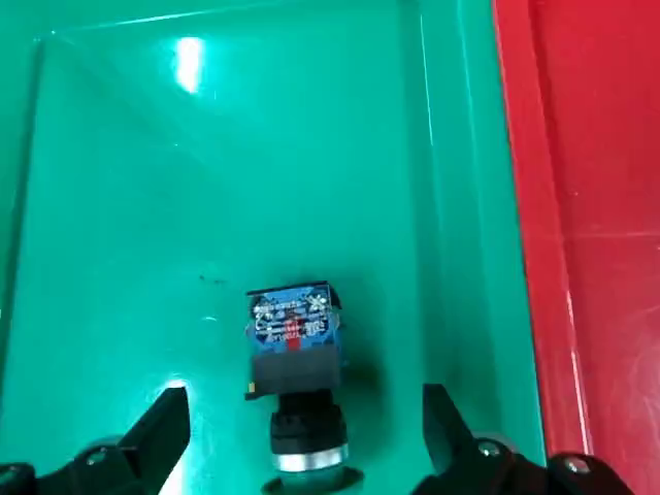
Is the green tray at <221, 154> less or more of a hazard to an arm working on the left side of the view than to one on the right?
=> more
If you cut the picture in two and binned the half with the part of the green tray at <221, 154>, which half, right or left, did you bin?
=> left
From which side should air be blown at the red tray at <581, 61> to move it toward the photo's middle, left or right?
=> right
